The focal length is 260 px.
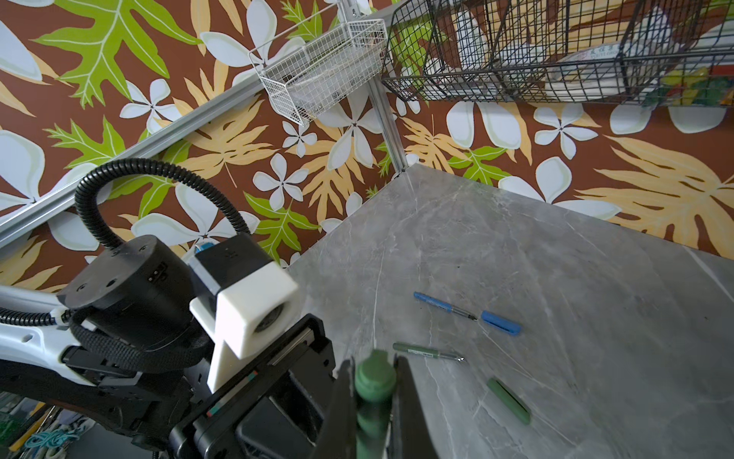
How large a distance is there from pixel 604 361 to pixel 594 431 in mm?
83

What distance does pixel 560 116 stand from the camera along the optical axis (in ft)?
1.40

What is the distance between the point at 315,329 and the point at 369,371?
0.13 metres

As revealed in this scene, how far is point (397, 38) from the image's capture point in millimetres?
577

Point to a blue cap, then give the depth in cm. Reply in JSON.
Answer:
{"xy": [500, 323], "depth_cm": 40.8}

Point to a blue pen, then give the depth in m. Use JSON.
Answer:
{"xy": [440, 305], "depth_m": 0.472}

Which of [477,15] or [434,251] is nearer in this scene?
[477,15]

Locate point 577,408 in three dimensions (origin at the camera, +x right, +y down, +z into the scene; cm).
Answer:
(26.0, 20.6, 31.6)

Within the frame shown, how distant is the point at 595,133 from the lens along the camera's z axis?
401 millimetres

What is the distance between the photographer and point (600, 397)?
31.4cm

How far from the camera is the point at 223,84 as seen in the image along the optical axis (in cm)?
56.8

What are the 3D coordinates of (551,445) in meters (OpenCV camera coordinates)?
(0.220, 0.238, 0.304)

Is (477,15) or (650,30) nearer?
(650,30)

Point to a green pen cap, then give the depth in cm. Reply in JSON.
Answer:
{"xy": [375, 378], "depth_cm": 7.5}

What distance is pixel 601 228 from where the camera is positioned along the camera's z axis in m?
0.46

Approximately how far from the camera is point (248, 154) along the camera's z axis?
2.116 ft

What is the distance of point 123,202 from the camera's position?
1.786ft

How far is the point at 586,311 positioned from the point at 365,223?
50.5 cm

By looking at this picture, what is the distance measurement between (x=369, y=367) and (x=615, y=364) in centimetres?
42.5

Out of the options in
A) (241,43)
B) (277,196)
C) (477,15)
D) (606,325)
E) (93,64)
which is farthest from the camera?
(277,196)
